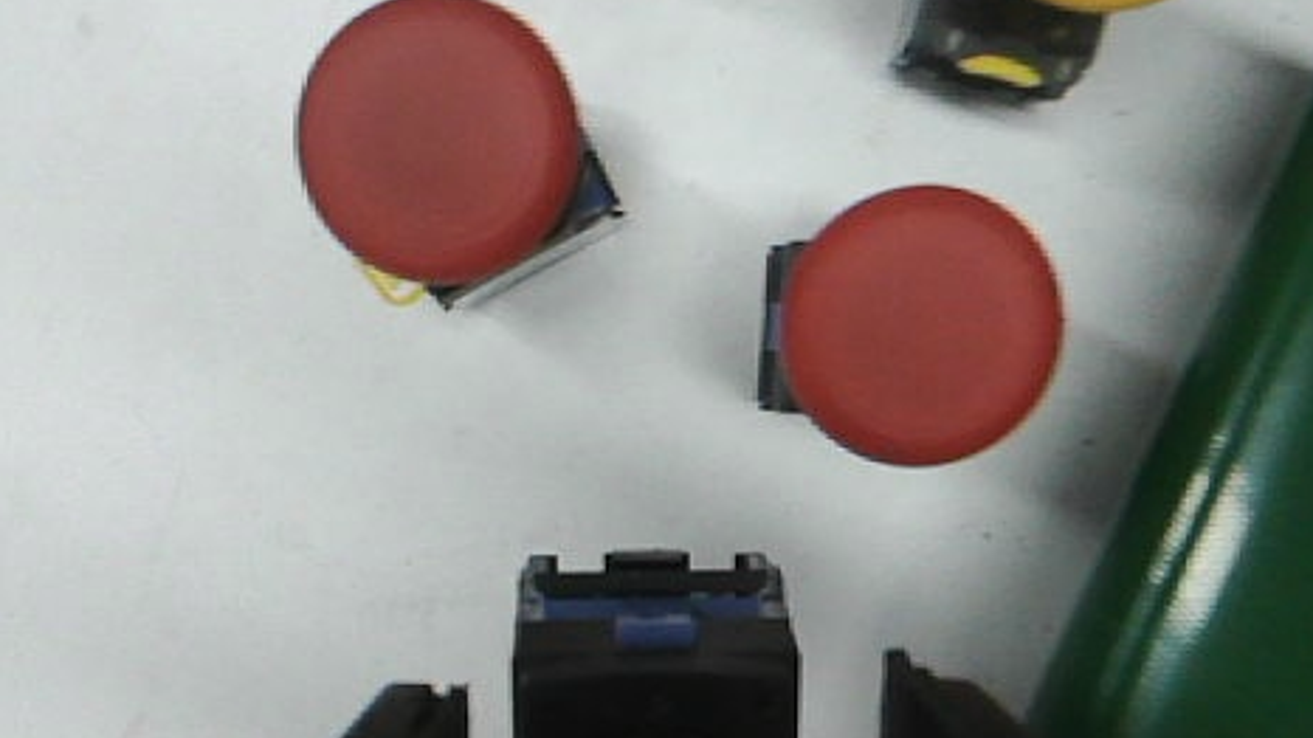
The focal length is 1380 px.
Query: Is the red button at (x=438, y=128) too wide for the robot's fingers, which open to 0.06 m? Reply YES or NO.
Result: NO
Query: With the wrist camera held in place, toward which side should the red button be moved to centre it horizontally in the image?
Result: right
